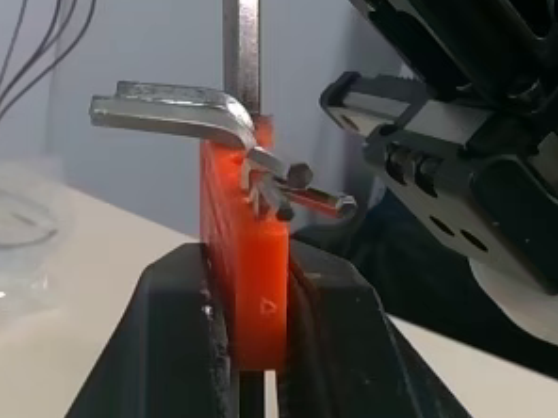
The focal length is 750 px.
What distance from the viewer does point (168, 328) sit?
0.071 meters

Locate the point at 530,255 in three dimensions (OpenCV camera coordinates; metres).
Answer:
(0.040, 0.008, 0.127)

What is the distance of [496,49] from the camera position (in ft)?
0.373

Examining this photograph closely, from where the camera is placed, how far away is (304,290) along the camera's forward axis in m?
0.082

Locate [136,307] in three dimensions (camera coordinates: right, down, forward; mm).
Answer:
(-14, 10, 74)

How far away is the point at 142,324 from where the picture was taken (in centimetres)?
7.1

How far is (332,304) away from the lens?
0.258ft

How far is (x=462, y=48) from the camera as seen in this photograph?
0.370 feet

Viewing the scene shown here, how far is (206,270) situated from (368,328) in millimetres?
20

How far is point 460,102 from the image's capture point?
0.129 meters

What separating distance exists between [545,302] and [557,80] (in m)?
0.048

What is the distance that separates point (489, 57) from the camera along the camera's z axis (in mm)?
114

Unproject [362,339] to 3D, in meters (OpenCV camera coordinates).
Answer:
(0.008, 0.013, 0.073)

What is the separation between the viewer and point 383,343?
73 millimetres
